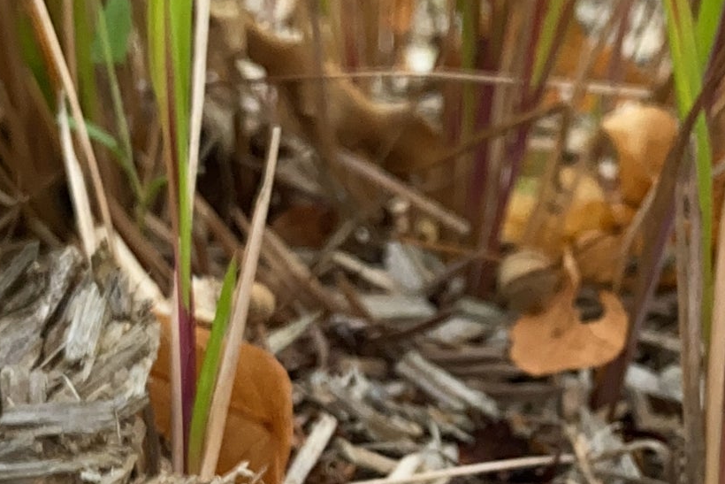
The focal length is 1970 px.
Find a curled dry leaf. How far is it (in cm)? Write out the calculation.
Pixel: (247, 409)
Edge pixels: (160, 336), (290, 455)
Size in the image = sqrt((290 - 160)^2 + (455 - 336)^2) = 176 px
Actual size ≈ 2.1 cm
Depth = focal length * actual size / size in the image = 1970 * 2.1 / 176 = 23.5 cm
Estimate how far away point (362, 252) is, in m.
0.292
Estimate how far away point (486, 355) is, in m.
0.270
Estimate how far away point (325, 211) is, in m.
0.294
